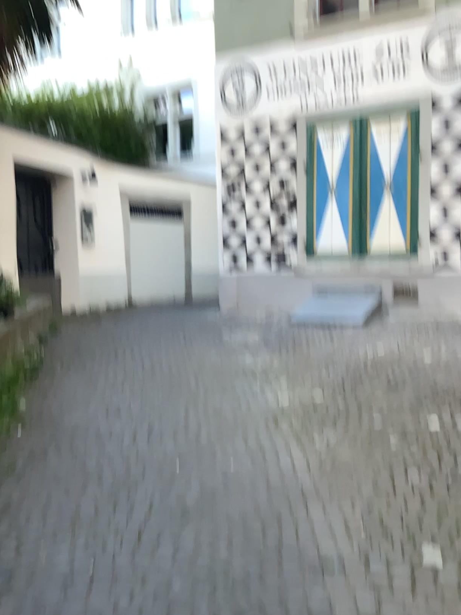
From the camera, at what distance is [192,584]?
212 centimetres

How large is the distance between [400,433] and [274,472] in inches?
36.4

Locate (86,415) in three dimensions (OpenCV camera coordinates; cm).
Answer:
(-92, 70, 391)

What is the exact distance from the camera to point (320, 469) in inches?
123

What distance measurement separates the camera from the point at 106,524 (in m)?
2.50

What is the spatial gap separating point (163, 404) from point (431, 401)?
5.98ft

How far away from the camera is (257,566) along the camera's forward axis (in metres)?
2.25

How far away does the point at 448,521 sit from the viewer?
254cm

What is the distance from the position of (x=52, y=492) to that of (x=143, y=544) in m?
0.62

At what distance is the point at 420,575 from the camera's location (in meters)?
2.19

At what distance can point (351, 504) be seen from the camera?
9.01 feet

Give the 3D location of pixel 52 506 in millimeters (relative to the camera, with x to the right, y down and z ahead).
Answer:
(-770, 863, 2628)

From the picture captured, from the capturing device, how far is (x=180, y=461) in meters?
3.19

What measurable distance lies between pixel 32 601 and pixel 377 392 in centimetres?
301

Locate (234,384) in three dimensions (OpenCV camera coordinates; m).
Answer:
(0.03, 0.61, 4.82)

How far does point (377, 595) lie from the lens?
209 cm
